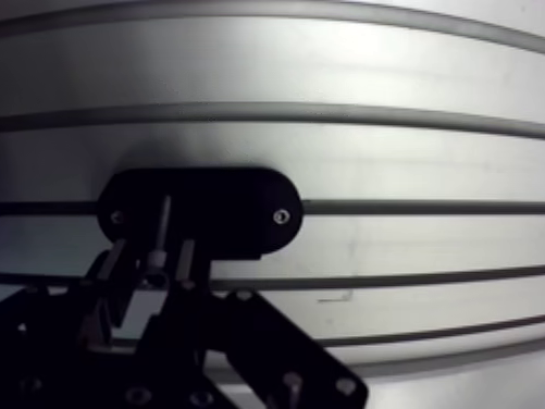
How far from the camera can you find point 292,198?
8.05 inches

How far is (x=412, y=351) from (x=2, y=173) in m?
0.292

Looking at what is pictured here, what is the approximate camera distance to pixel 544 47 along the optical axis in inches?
7.53

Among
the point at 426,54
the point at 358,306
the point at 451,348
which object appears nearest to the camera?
the point at 426,54

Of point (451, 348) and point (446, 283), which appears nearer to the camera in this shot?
point (446, 283)

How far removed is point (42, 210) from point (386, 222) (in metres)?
0.193

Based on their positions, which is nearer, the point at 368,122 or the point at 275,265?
the point at 368,122

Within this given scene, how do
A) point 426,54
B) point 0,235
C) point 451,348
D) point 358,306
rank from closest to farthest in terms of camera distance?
point 426,54, point 0,235, point 358,306, point 451,348

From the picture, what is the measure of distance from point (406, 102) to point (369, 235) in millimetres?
76

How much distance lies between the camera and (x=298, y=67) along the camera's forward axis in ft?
0.607

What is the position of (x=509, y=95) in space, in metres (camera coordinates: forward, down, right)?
(0.197, -0.060, 0.132)

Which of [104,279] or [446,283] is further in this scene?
[446,283]

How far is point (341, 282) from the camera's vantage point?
0.805 ft

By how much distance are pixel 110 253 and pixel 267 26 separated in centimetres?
11.9

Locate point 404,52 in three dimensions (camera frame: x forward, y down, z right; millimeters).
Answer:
(185, -73, 65)

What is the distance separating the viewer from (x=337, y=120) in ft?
0.663

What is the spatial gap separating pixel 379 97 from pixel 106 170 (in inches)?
5.53

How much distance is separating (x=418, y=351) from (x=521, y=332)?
0.098 metres

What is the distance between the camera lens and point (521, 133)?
0.213 m

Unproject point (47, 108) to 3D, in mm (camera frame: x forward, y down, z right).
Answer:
(180, -49, -110)

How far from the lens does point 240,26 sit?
0.175 m

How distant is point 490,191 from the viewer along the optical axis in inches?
8.80

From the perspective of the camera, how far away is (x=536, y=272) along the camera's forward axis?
0.854 ft
